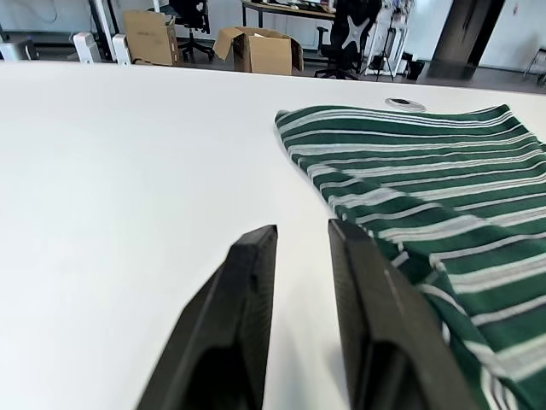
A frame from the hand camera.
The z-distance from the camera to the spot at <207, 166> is 243 mm.
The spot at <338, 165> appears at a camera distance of 254 mm.
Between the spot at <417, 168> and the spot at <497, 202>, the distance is 73 mm.
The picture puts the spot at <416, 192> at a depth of 231 mm.
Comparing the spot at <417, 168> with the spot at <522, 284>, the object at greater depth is the spot at <417, 168>.
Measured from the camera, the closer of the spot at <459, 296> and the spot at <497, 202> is the spot at <459, 296>.
